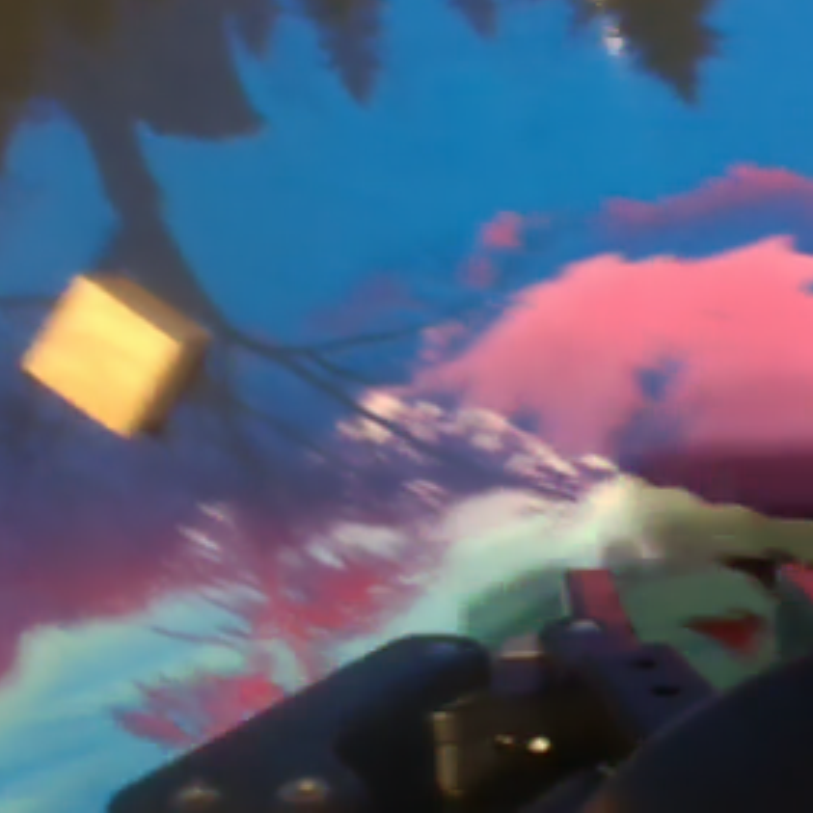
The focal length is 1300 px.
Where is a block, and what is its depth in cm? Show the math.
Position in the image: (120, 348)
Edges: (80, 410), (155, 297)
Size in pixels = sqrt((155 - 80)^2 + (410 - 297)^2) = 136 px
Real size ≈ 3.6 cm
Depth = focal length * real size / size in pixels = 1300 * 3.6 / 136 = 34.4 cm
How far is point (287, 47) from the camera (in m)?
0.362
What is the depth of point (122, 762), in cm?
37.9
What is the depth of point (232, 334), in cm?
36.8
